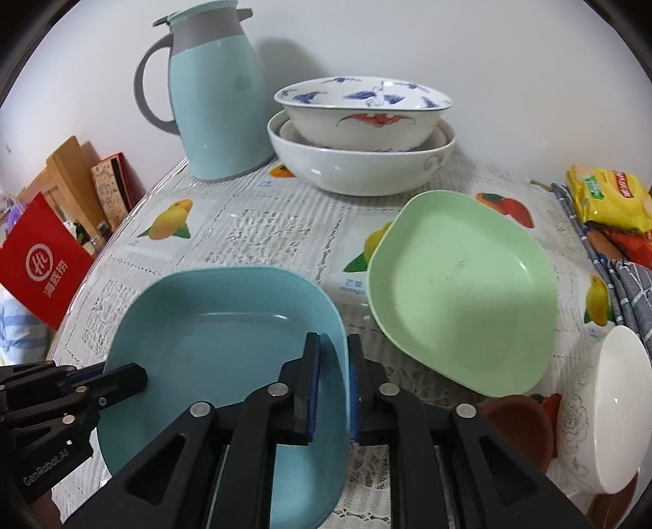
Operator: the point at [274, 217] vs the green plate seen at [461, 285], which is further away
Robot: the point at [274, 217]
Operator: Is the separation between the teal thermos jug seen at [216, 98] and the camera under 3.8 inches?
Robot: no
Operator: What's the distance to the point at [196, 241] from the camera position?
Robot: 8.5 inches
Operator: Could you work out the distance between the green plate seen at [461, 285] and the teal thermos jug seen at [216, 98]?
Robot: 12.0 inches
